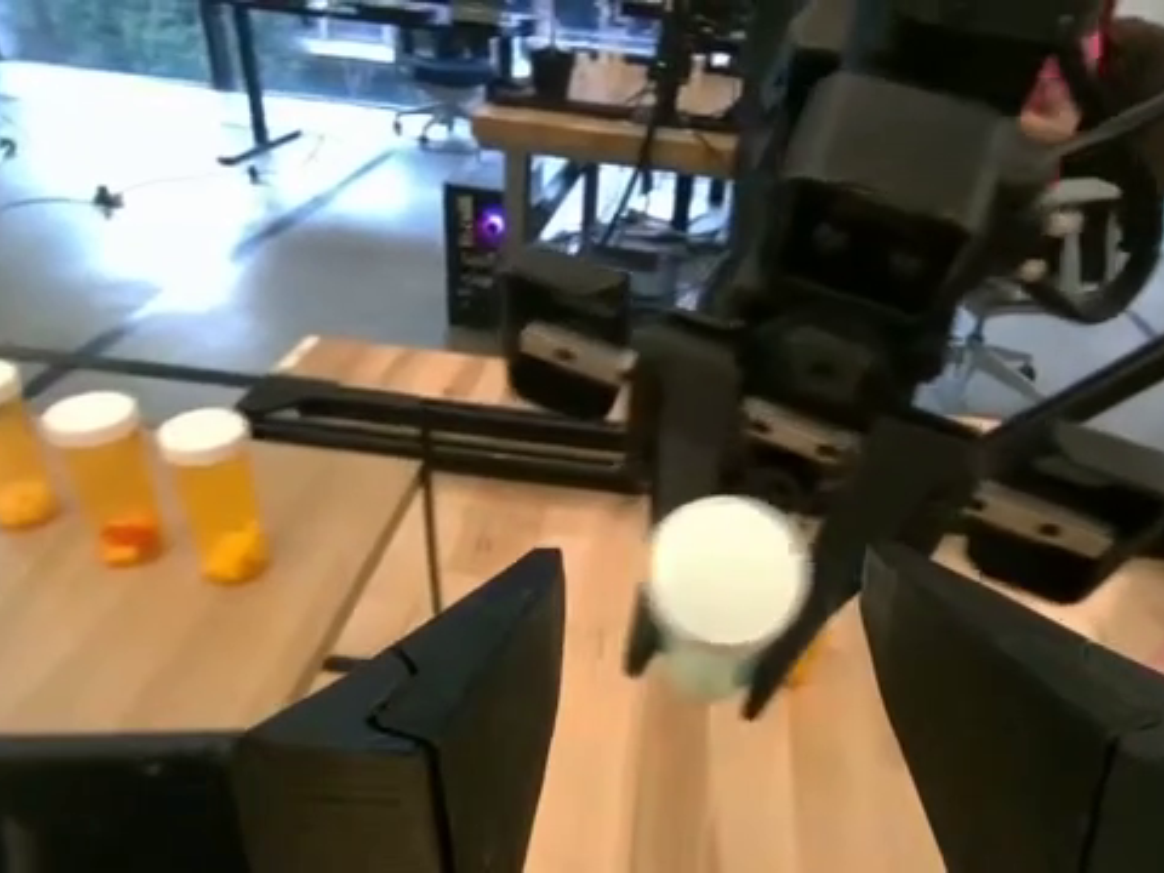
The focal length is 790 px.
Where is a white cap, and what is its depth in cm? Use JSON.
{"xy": [204, 435], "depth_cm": 25.8}
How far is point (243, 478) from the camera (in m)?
0.271
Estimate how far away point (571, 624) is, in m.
0.483
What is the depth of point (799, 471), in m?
0.234
